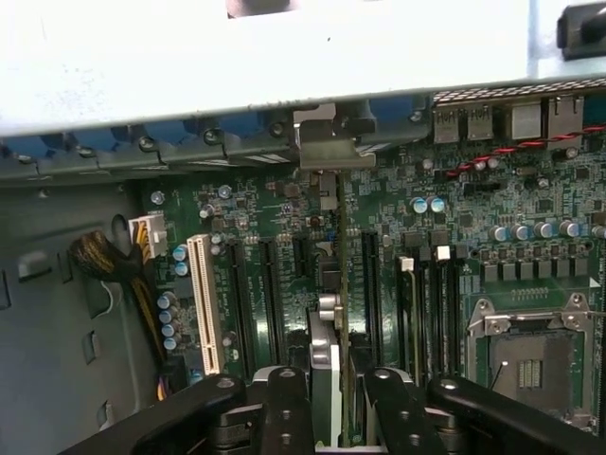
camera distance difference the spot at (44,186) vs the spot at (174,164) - 2.7 cm
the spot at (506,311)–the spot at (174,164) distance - 20.9 cm
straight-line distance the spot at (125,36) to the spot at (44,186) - 11.2 cm
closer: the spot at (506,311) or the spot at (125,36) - the spot at (125,36)
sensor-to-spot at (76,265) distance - 16.5 cm
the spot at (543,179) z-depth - 20.4 cm
